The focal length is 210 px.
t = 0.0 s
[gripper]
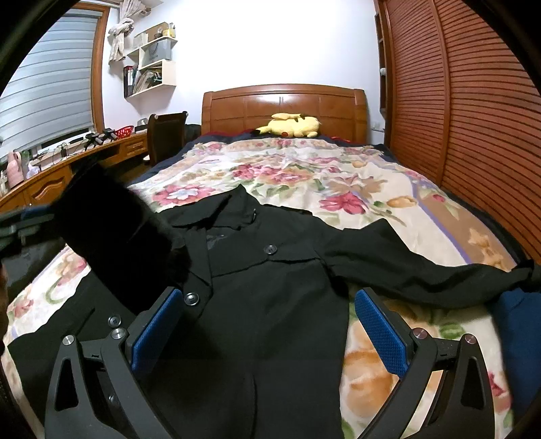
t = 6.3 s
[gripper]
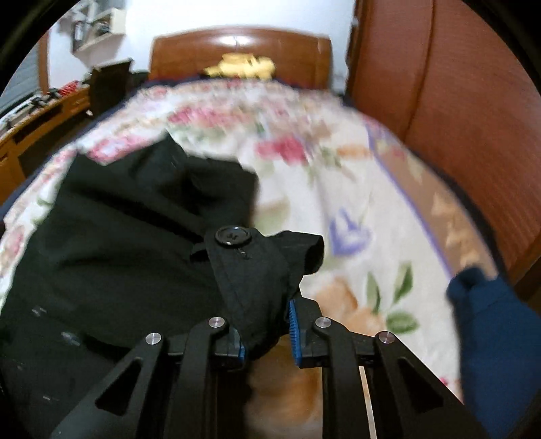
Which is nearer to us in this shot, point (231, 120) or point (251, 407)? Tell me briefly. For point (231, 120) versus point (251, 407), closer to the camera is point (251, 407).
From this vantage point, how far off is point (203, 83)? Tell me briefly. Relative to the camera, point (203, 83) sits at a depth of 1.06 m.
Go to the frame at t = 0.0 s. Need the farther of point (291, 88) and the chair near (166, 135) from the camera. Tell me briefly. Given point (291, 88) and the chair near (166, 135), the farther one from the lens is point (291, 88).
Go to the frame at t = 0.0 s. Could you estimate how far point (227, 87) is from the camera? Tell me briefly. The z-distance from the camera to point (227, 87) is 1.59 m.
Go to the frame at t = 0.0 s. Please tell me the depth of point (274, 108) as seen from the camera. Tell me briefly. Along the camera's viewing axis, point (274, 108) is 1.63 m out.
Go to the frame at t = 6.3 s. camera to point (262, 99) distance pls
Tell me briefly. The camera sees point (262, 99) at a depth of 0.85 m.
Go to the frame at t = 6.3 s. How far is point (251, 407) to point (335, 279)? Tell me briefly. The distance separating point (251, 407) and point (335, 279) is roughly 0.17 m.
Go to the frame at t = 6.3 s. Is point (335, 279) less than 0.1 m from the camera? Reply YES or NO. NO
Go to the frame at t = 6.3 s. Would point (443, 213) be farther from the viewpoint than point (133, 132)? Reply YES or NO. NO
